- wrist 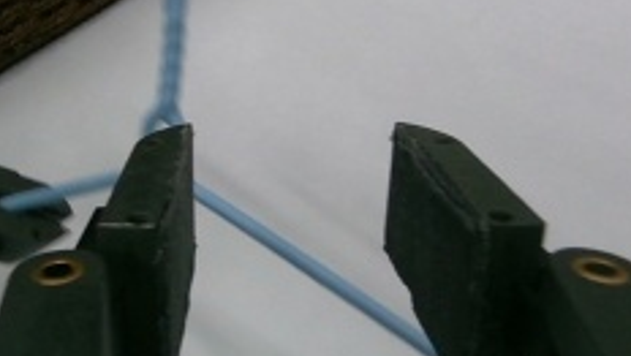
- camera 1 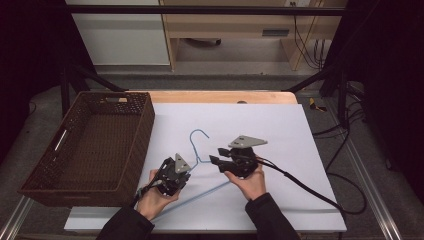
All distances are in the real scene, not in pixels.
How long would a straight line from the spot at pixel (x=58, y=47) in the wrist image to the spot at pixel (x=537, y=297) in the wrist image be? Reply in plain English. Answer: That's roughly 0.315 meters.
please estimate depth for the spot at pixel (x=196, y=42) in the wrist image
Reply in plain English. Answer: Looks like 0.315 meters.
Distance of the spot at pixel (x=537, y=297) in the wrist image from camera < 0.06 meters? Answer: No
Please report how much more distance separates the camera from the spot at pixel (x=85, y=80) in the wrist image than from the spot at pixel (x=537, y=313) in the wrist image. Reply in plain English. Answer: The gap is 0.228 meters.
